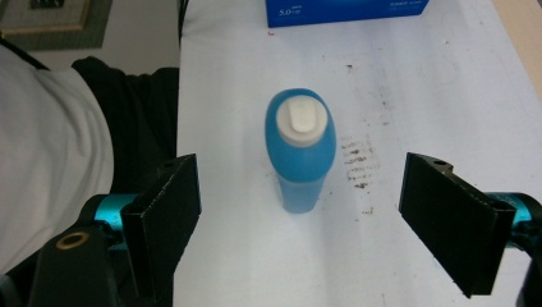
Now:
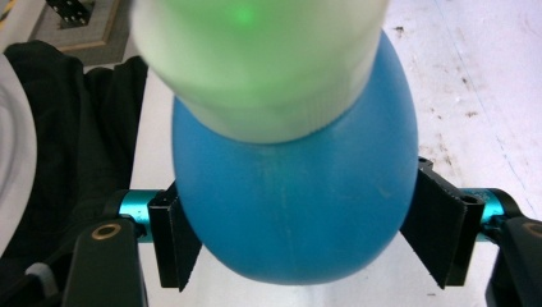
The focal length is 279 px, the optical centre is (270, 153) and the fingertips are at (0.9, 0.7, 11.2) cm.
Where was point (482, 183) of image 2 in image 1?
[388, 164]
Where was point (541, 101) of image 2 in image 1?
[422, 117]
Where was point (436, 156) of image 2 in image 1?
[365, 148]
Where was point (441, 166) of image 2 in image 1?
[367, 153]
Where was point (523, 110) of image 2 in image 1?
[411, 122]
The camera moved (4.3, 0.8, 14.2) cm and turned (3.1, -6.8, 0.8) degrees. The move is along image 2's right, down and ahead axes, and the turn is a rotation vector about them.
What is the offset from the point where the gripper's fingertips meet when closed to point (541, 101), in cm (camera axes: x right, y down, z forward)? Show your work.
In image 1: (422, 117)
Lens distortion: small
Without the rotation = (422, 117) rotated by (-3.1, 6.8, -0.8) degrees = (467, 128)
Disparity in x = 467 - 541 = -74 px
Pixels from centre = 467 - 270 = 197 px
Depth = (focal length * move right - pixels from centre * move ahead) / disparity = (279 * 4.3 - 197 * 14.2) / (-74) = (1199.7 - 2797.4) / (-74) = -1597.7 / (-74) = 21.6 cm
Right of the camera = (x - centre x) * depth / focal length = (541 - 270) * 21.6 / 279 = 21.0 cm
Down from the camera = (y - centre y) * depth / focal length = (101 - 153) * 21.6 / 279 = -4.0 cm
From the fingertips = (right, down, depth) - fingertips = (21.0, -4.0, 21.6) - (0.9, 0.7, 11.2) = (20.1, -4.7, 10.4) cm
Would the fingertips close on that exact spot? no
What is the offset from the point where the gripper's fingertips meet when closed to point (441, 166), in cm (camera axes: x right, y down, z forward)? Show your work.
In image 1: (367, 153)
Lens distortion: small
Without the rotation = (367, 153) rotated by (-3.1, 6.8, -0.8) degrees = (406, 167)
Disparity in x = 406 - 441 = -35 px
Pixels from centre = 406 - 270 = 136 px
Depth = (focal length * move right - pixels from centre * move ahead) / disparity = (279 * 4.3 - 136 * 14.2) / (-35) = (1199.7 - 1931.2) / (-35) = -731.5 / (-35) = 20.9 cm
Right of the camera = (x - centre x) * depth / focal length = (441 - 270) * 20.9 / 279 = 12.8 cm
Down from the camera = (y - centre y) * depth / focal length = (166 - 153) * 20.9 / 279 = 1.0 cm
From the fingertips = (right, down, depth) - fingertips = (12.8, 1.0, 20.9) - (0.9, 0.7, 11.2) = (11.9, 0.3, 9.7) cm
Would the fingertips close on that exact spot? no
